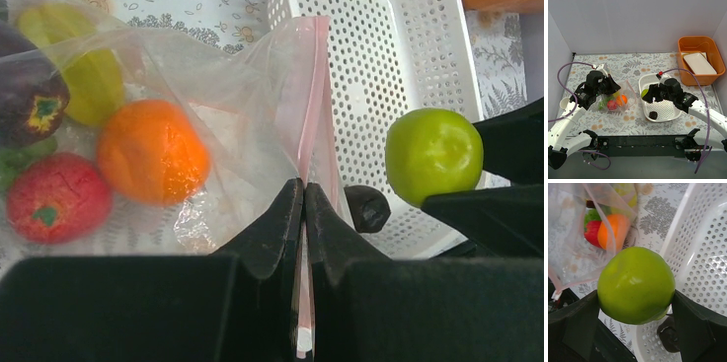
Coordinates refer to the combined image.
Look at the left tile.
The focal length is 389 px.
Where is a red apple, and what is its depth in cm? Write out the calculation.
Location: (56, 197)
Edges: (31, 167), (82, 235)
Apparent size = √((82 − 31)² + (235 − 167)²) = 85 px
True size ≈ 5.8 cm
Depth = focal length × true size ÷ apparent size = 389 × 5.8 ÷ 85 = 26.5 cm
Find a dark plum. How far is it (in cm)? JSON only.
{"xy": [26, 98], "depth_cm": 24.5}
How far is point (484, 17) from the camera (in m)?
0.633
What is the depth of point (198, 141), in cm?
30.3
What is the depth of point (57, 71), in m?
0.259
